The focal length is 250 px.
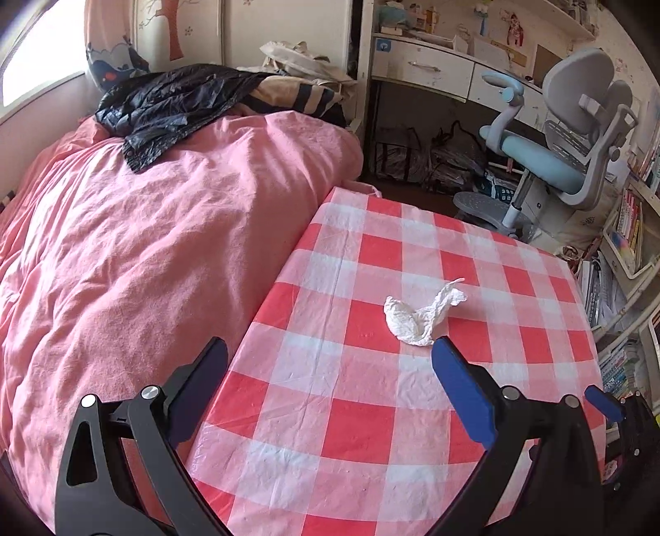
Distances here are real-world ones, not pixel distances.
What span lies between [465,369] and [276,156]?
0.422 meters

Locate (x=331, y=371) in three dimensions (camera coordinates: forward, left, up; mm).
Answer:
(211, -3, -91)

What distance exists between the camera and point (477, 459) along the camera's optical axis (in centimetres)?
15.0

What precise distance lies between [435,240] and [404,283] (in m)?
0.101

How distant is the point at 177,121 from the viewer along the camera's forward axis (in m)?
0.397

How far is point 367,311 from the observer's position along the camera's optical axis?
0.257 m

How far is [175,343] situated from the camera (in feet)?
0.599

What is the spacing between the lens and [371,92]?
91.8 cm

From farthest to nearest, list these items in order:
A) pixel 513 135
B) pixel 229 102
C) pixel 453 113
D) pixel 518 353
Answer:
pixel 453 113, pixel 513 135, pixel 229 102, pixel 518 353

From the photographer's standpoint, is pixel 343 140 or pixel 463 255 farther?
pixel 343 140

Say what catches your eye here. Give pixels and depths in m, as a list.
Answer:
- pink duvet (144, 248): 0.228 m
- crinkled black plastic bag (165, 103): 0.445 m
- crumpled white tissue (417, 318): 0.244 m

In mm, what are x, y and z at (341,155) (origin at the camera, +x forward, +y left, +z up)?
(466, -27, 222)

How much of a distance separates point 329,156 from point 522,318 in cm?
41.4

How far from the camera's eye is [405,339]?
23.1 cm

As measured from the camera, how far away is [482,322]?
25.4cm

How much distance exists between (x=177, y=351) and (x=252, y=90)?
56.6cm

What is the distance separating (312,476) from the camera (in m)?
0.146

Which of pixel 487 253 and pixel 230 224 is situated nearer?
pixel 230 224
